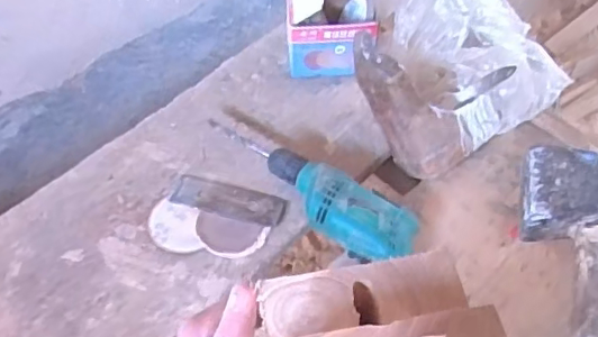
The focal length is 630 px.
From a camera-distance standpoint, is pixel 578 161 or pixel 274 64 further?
pixel 274 64

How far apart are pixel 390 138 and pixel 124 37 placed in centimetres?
44.0

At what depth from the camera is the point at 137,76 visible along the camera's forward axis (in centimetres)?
104.7

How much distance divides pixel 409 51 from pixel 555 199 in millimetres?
604

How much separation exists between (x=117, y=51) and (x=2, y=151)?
23.0 cm

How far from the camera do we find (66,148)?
3.428ft

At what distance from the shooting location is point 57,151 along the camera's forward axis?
40.73 inches

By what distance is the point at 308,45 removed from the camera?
3.092ft

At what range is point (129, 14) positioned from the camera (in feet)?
3.102

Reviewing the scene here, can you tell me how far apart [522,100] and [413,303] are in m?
0.658

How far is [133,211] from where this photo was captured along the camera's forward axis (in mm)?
853

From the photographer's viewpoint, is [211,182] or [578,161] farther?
[211,182]

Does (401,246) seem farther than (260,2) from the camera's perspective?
No

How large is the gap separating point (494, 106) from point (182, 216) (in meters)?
0.458

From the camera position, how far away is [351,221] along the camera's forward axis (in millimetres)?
788

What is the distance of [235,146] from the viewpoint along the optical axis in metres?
0.908

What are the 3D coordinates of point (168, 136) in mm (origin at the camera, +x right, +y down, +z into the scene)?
(-193, -47, 926)

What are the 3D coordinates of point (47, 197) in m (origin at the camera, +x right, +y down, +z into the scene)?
(-0.346, 0.039, 0.866)

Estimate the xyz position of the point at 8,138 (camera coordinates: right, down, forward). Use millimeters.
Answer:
(-438, -45, 948)

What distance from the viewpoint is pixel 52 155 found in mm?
1033

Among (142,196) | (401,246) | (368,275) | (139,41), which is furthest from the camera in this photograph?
(139,41)

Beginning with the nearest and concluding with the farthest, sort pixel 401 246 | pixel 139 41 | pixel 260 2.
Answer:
pixel 401 246, pixel 139 41, pixel 260 2

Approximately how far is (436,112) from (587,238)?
0.535m
